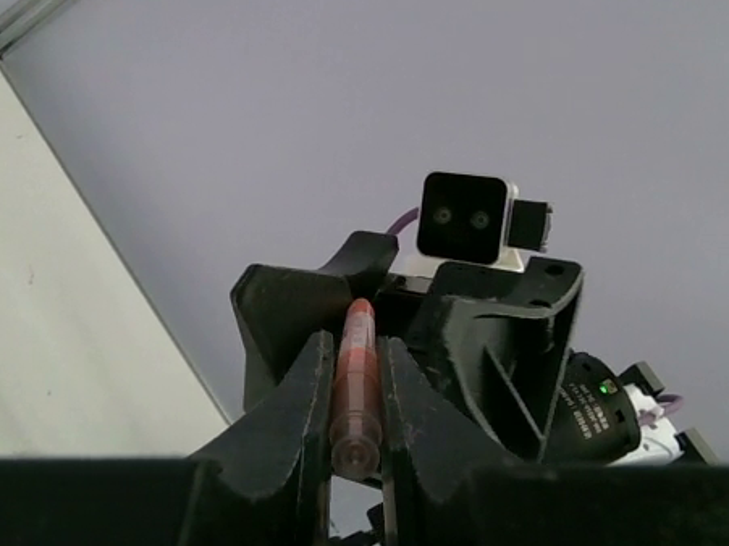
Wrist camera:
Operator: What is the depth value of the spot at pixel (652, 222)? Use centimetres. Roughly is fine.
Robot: 77 centimetres.
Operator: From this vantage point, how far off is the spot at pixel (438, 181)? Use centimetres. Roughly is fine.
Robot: 30 centimetres.
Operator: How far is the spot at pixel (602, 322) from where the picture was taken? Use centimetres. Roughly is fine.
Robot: 78 centimetres.
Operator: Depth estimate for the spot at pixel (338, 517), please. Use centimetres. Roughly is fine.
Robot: 84 centimetres.
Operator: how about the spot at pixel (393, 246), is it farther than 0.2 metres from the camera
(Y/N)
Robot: Y.
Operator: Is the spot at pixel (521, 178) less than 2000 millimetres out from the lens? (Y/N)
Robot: Y.
